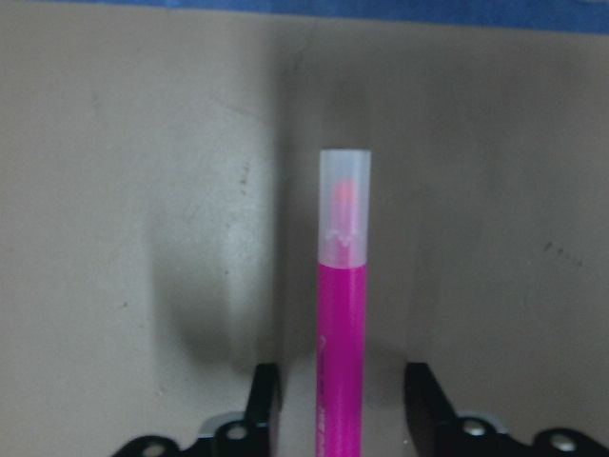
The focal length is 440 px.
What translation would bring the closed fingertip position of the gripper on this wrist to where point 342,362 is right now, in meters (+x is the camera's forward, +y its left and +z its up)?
(-0.020, 0.001, 0.016)

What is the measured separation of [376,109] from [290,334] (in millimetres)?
80

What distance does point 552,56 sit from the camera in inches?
5.43

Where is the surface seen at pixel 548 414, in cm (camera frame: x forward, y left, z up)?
(15.9, -8.7, -6.7)

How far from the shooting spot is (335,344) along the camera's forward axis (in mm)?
139

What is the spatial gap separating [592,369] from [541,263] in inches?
1.77

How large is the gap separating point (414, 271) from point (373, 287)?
0.015m

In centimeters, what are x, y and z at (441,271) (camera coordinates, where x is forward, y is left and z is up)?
(14.9, -4.5, -1.4)

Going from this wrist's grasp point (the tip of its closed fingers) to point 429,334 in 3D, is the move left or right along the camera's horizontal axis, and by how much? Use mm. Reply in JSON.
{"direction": "right", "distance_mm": 30}

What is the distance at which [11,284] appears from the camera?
0.145 metres

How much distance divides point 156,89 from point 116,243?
0.051 m

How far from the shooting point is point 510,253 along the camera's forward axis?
148mm

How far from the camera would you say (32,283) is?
0.146m

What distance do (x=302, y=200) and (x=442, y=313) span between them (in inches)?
2.44

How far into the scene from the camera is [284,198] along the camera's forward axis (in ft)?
0.470

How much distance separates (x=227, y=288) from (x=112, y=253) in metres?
0.039

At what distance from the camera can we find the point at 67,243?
14.4 centimetres

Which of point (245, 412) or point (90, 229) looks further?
point (90, 229)

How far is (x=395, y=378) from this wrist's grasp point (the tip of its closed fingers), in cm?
2.0

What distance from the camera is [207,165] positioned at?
5.54 inches

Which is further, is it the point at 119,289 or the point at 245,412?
the point at 119,289

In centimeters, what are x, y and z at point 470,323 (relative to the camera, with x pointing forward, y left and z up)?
(15.2, -5.6, -3.2)

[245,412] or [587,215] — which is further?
[587,215]

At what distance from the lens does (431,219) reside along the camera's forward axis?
0.478ft
